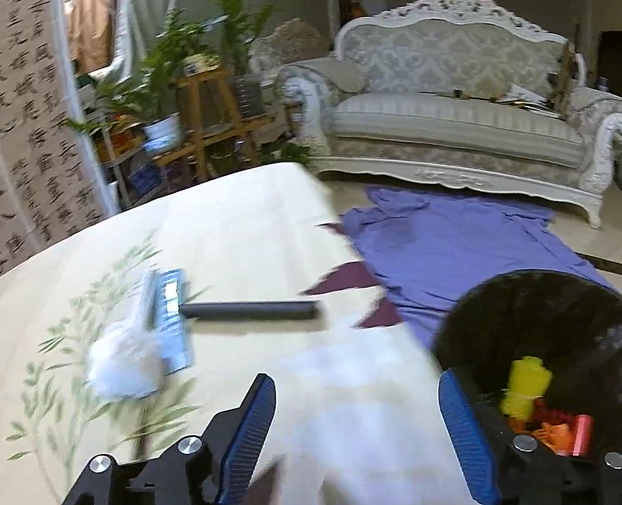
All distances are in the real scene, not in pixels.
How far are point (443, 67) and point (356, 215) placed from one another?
117.8 centimetres

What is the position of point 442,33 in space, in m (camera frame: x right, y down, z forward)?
(0.759, -1.448, 1.648)

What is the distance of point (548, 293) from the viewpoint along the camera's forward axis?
0.924ft

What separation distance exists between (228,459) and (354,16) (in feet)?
18.090

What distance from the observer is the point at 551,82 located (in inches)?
55.53

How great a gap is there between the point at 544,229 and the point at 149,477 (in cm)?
162.7

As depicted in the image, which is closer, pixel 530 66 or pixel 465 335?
pixel 465 335

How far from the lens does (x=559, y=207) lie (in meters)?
1.380

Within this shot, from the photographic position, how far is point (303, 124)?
1686mm

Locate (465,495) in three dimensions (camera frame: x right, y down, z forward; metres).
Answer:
(0.059, 0.096, 0.094)

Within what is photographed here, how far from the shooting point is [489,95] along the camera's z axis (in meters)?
1.638

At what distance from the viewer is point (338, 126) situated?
1.598 meters

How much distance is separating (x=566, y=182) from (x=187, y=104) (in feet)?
5.785

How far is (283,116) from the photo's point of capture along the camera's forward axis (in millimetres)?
2741

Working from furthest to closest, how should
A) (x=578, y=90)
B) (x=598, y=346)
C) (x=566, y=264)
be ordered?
(x=578, y=90)
(x=566, y=264)
(x=598, y=346)

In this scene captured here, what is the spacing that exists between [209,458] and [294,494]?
0.064 metres

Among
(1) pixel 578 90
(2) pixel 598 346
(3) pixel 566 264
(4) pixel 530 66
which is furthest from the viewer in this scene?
(4) pixel 530 66

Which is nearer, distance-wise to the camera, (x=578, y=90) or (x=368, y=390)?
(x=368, y=390)

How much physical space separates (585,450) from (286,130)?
2.963 m

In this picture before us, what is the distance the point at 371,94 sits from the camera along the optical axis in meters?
1.627

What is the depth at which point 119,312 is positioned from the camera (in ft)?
0.745

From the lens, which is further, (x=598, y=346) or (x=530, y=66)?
(x=530, y=66)

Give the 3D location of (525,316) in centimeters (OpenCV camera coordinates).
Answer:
(23.1, 6.4, 29.7)
